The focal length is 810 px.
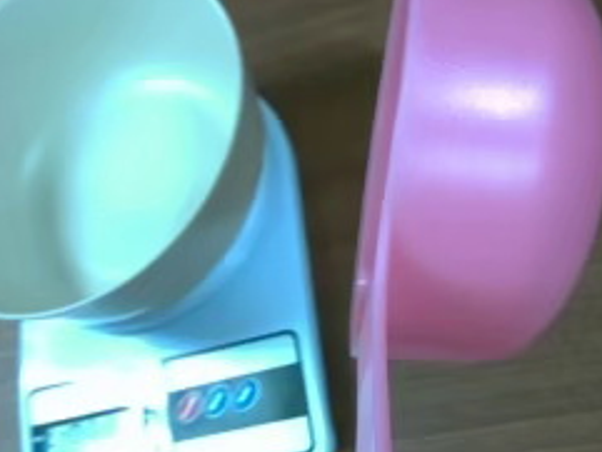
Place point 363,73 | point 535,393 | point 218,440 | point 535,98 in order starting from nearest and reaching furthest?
1. point 535,98
2. point 535,393
3. point 218,440
4. point 363,73

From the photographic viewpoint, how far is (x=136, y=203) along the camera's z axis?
402 millimetres

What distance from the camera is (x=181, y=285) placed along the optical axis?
1.136ft

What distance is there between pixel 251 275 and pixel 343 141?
0.289ft

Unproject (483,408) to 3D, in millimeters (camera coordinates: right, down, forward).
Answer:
(79, 79, 343)

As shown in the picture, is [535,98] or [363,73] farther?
[363,73]

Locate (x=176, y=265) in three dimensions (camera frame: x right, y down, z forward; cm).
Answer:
(-4.8, 1.6, 32.6)

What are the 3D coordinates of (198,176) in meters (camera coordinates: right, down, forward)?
(-0.047, -0.023, 0.392)

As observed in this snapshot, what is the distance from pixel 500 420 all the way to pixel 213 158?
0.178 m

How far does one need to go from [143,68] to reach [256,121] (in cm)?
9.6

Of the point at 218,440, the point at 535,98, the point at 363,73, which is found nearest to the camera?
the point at 535,98

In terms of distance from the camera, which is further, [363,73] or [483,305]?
[363,73]

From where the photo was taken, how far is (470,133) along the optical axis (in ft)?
0.316

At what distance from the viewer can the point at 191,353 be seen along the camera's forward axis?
0.379 meters

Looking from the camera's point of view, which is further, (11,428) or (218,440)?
(11,428)

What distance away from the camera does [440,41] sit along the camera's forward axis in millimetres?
99

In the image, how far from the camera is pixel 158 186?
15.77 inches

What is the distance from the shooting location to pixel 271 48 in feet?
1.493

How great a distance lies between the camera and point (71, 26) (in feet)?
1.311

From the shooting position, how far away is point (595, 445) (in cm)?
32.1

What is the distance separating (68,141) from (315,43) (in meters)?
0.139

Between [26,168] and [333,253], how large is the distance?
0.518ft

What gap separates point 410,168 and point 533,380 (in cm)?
26.8
